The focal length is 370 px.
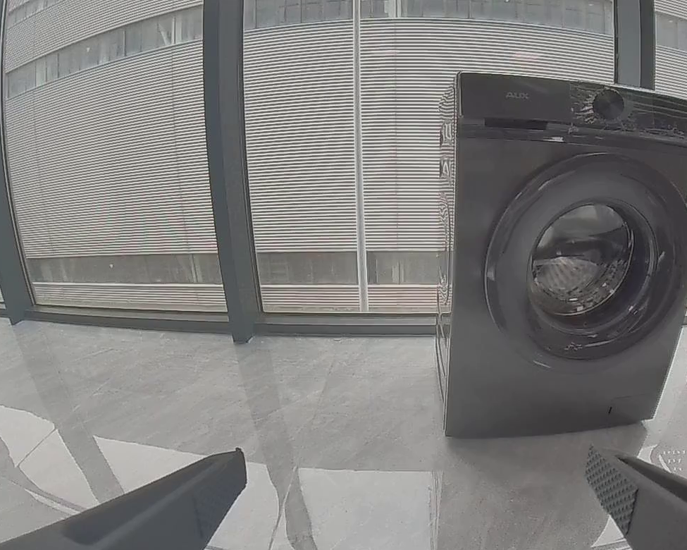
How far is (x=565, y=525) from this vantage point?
21.93 inches

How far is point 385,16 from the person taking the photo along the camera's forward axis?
1114mm

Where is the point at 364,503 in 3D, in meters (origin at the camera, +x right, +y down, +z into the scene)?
(0.031, 0.484, 0.705)

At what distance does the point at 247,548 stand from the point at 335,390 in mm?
553

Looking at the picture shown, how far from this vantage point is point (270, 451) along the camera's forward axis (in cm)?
88.0

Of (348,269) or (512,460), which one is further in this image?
(348,269)

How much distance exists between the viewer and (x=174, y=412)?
3.433 feet

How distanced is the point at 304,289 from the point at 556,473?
3.632 ft

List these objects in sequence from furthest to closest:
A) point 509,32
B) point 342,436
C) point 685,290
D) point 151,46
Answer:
1. point 151,46
2. point 509,32
3. point 342,436
4. point 685,290

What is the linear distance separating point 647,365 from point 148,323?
1.878 metres

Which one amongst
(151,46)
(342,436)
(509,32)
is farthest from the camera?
(151,46)

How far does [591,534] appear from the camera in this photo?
0.522 m

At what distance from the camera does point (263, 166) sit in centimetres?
136.6

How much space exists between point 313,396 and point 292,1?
136.0 cm

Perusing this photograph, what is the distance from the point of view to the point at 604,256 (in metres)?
0.688

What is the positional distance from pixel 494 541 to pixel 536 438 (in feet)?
1.068

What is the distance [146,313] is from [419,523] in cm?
152.3

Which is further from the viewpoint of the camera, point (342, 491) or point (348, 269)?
point (348, 269)

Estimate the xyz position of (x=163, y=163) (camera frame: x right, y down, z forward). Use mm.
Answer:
(-749, -448, 1429)

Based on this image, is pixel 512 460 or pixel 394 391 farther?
pixel 394 391

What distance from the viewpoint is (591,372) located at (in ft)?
2.345

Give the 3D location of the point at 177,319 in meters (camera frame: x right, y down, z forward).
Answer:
(-0.742, 0.195, 1.594)

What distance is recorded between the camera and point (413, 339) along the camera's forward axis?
1.383 meters
